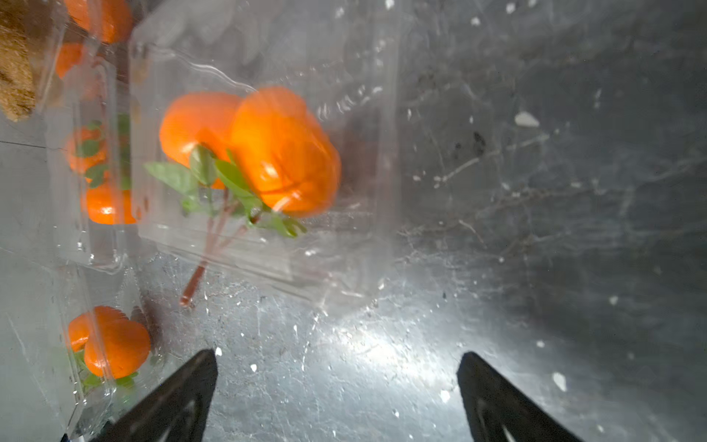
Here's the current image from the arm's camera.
Query: Would the hand remain short of the container at column 344, row 77 following a 8 in forward move along its axis? Answer in JSON.
Result: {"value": false}
Query: Which one, up or down in the camera frame, makes the tool point straight at the container at column 344, row 77? Answer in JSON.
Result: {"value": "up"}
